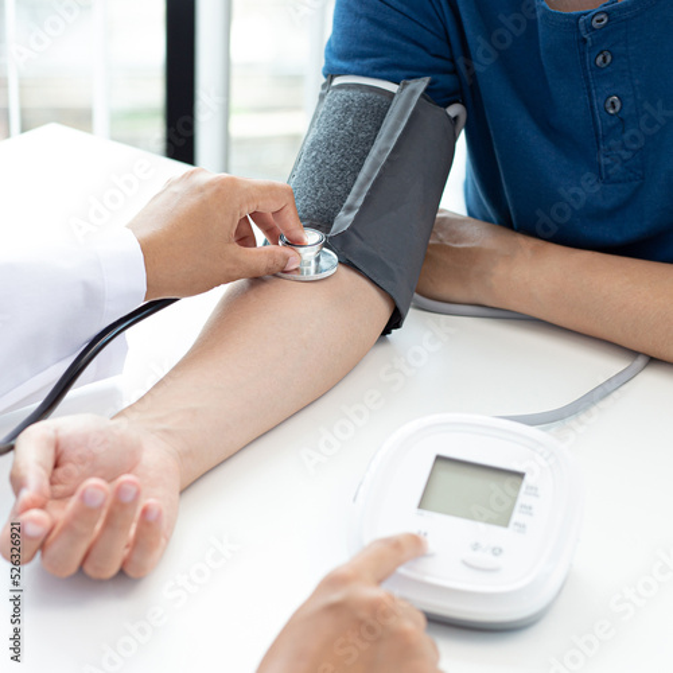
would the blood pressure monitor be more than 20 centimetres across No.
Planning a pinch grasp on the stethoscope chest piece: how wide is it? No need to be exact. Approx. 4 centimetres.
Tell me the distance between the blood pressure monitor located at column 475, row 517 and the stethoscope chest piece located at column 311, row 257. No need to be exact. Approx. 25 centimetres.
